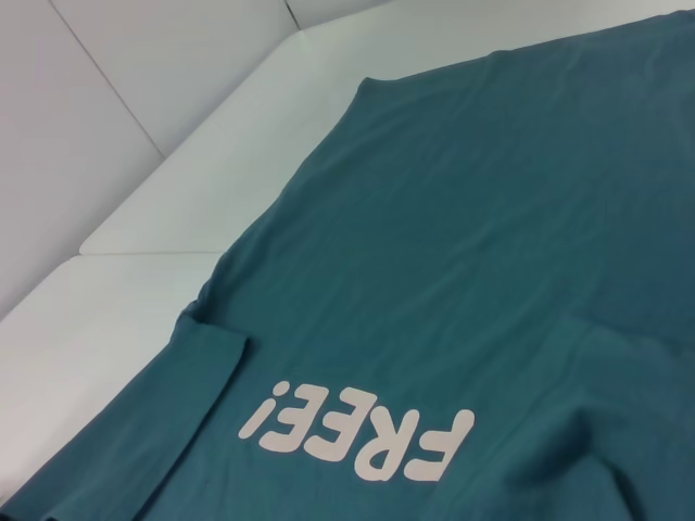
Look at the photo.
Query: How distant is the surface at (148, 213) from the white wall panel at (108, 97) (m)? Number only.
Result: 0.202
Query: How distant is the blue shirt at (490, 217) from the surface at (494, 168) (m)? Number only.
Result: 0.069
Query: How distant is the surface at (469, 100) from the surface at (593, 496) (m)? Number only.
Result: 0.465
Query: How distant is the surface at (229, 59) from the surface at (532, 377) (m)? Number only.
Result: 0.902
